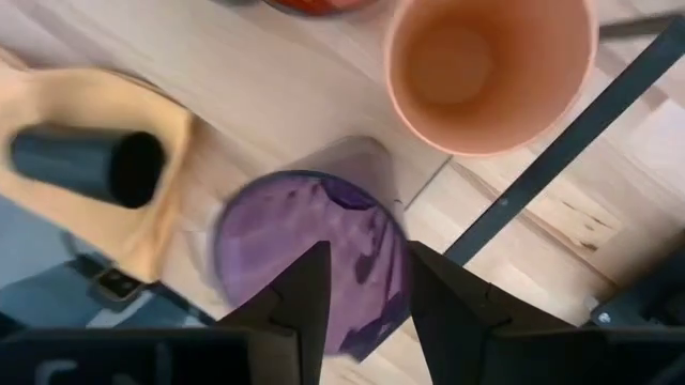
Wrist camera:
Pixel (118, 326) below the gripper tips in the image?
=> yes
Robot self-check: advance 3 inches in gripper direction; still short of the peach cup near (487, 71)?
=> yes
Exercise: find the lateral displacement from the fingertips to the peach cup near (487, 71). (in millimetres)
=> 98 millimetres to the right
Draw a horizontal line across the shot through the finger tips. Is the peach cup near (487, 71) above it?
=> yes
